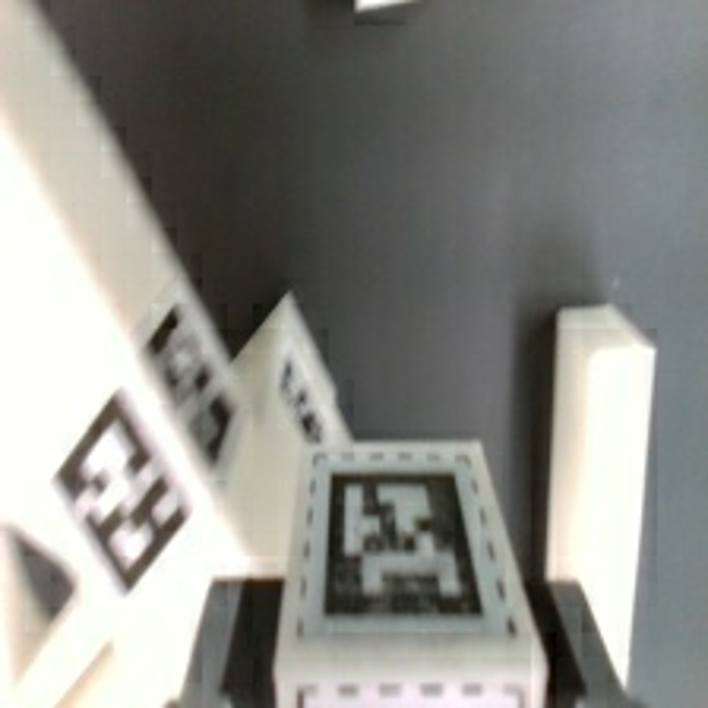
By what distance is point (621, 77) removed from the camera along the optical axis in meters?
0.183

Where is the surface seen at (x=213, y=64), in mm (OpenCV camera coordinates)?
(-52, -57, 179)

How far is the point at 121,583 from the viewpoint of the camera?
11.5 cm

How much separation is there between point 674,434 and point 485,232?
9.8 cm

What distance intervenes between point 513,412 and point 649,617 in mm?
90

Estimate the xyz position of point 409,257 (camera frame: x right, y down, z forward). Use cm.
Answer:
(2.0, -2.0, 19.4)

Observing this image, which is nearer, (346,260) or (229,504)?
(229,504)

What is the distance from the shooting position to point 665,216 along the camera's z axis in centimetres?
19.4

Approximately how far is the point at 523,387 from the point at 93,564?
15.9cm

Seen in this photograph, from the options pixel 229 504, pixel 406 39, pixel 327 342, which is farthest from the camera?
pixel 327 342

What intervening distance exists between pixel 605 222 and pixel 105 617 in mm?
183

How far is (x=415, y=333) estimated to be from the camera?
0.200 metres

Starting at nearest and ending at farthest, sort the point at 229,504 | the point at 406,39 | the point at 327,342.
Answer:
the point at 229,504, the point at 406,39, the point at 327,342

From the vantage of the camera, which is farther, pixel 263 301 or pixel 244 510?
pixel 263 301

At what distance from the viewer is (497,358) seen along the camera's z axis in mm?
203

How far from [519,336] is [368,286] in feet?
0.205

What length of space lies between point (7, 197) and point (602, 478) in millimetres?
181

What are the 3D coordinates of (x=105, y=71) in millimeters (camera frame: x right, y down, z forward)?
(-90, -55, 178)

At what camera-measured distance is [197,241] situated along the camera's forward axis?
19.1 cm

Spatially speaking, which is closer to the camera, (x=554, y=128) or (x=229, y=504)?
(x=229, y=504)

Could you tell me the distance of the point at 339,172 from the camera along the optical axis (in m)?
0.187

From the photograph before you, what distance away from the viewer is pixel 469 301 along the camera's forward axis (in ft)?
0.650

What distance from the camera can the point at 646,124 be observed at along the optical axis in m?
0.187
